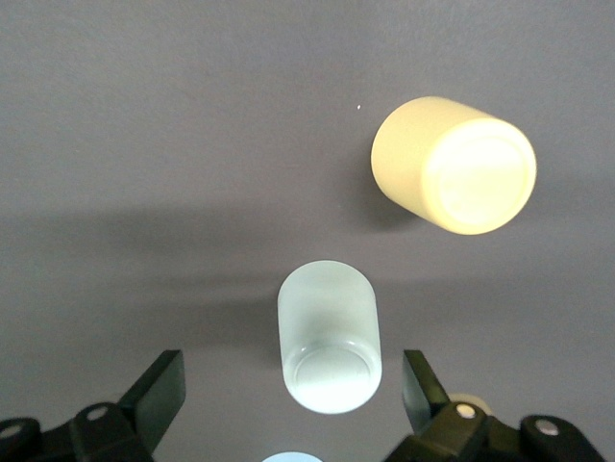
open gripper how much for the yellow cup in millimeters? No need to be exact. approximately 60 millimetres
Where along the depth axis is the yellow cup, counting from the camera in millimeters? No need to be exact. approximately 174 millimetres
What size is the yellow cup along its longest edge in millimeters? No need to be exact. approximately 97 millimetres
